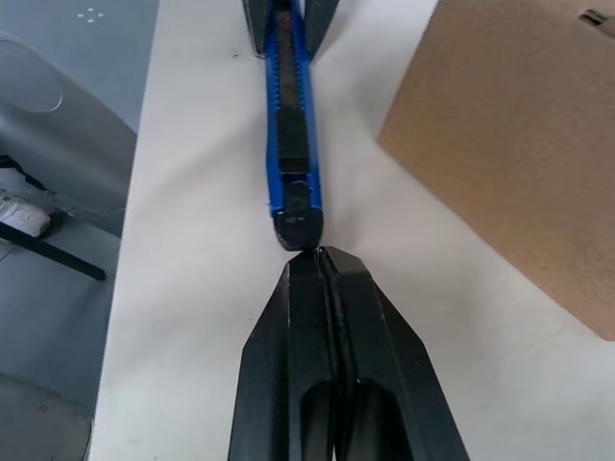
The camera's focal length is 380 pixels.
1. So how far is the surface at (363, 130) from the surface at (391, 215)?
From the surface at (363, 130) to the surface at (391, 215) it is 34 millimetres.
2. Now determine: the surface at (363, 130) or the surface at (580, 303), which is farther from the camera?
Given the surface at (363, 130) and the surface at (580, 303), the farther one from the lens is the surface at (363, 130).
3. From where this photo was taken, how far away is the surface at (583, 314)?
The camera sees the surface at (583, 314) at a depth of 96 millimetres.
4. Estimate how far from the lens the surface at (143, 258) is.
In camera coordinates, the surface at (143, 258) has a depth of 107 millimetres.
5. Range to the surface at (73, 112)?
From where the picture was taken, the surface at (73, 112) is about 304 millimetres away.
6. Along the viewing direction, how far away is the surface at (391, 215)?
From the lens, the surface at (391, 215) is about 114 millimetres away.
